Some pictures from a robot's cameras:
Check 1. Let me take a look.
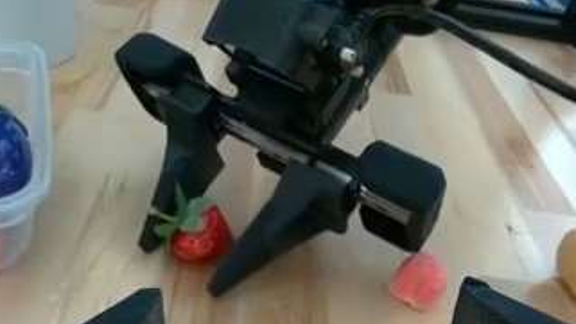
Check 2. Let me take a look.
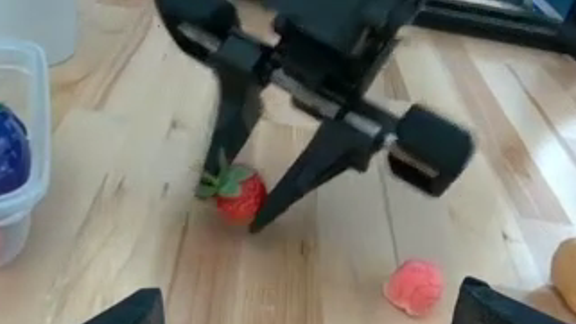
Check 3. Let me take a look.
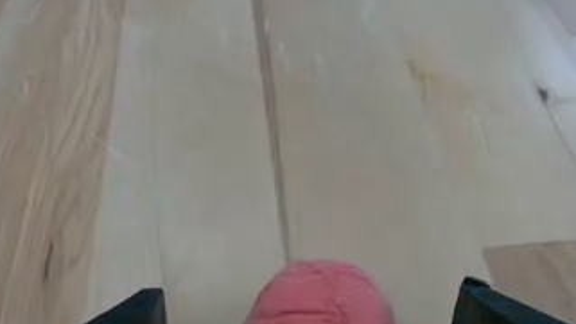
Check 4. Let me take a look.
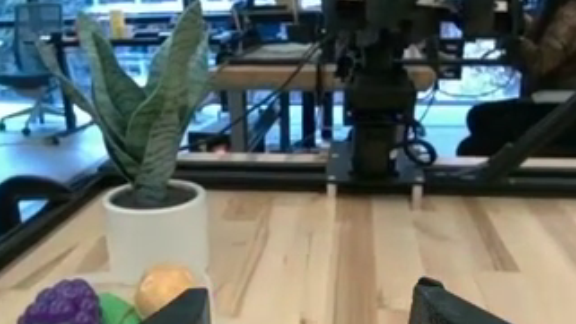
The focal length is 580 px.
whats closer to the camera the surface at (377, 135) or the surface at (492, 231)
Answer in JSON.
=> {"result": "surface at (492, 231)"}
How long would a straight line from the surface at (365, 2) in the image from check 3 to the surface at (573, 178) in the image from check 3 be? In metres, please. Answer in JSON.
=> {"result_m": 0.092}
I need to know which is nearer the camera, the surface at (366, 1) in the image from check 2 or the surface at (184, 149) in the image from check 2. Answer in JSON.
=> {"result": "surface at (366, 1) in the image from check 2"}
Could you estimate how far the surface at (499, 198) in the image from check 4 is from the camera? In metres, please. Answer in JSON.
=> {"result_m": 0.740}
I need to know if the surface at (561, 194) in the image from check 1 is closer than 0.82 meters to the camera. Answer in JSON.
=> {"result": true}
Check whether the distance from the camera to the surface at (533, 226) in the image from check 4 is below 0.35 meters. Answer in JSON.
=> {"result": false}
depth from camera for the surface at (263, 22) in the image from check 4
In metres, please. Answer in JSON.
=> {"result_m": 3.395}
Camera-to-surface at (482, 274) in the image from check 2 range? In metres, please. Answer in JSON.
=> {"result_m": 0.340}
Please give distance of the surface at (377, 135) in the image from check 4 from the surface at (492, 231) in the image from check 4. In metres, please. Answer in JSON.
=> {"result_m": 0.192}
